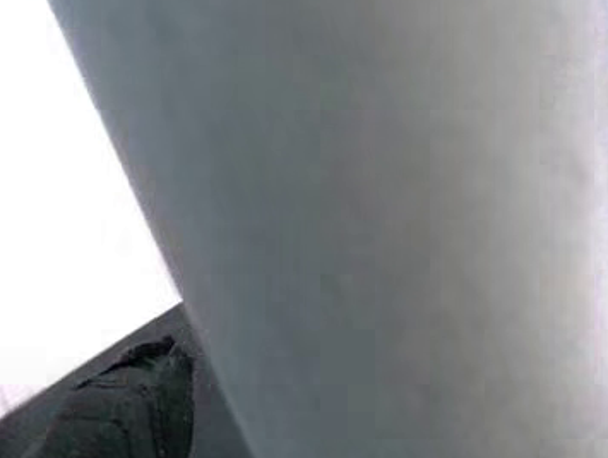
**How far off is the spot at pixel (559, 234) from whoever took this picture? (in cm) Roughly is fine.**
5 centimetres.

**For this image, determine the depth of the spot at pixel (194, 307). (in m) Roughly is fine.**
0.06 metres.

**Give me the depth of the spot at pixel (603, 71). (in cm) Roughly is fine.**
5 centimetres.

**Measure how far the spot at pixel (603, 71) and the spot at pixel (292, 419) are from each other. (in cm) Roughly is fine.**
4 centimetres.

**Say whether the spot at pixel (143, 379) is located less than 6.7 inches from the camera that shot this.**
Yes.

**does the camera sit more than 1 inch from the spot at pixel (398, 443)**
Yes.

